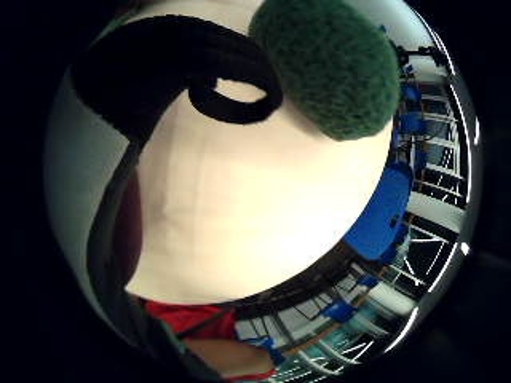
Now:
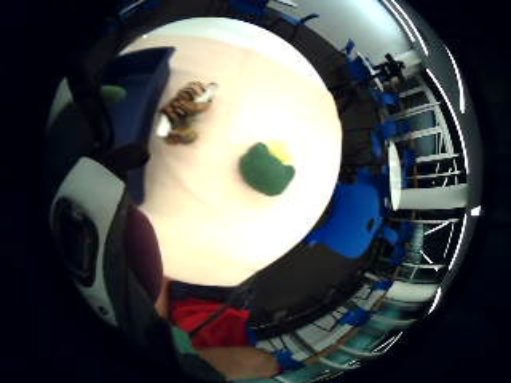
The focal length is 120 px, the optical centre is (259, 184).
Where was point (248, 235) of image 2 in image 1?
[257, 231]
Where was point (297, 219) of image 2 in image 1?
[353, 201]
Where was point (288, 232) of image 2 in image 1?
[334, 224]
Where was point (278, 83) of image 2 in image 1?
out of view
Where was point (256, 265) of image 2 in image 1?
[262, 283]
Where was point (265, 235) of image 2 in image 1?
[298, 231]
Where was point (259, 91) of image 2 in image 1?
out of view
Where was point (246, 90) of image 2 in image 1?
out of view
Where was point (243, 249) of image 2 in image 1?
[240, 262]
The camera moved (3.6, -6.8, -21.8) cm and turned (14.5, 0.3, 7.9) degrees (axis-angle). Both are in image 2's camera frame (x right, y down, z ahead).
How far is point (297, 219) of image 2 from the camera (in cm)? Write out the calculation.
Same point in image 1: (353, 201)
Lens distortion: too large to triangulate
Depth ≈ 37.9 cm
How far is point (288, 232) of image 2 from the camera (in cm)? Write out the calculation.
Same point in image 1: (334, 224)
Lens distortion: too large to triangulate
Depth ≈ 36.5 cm
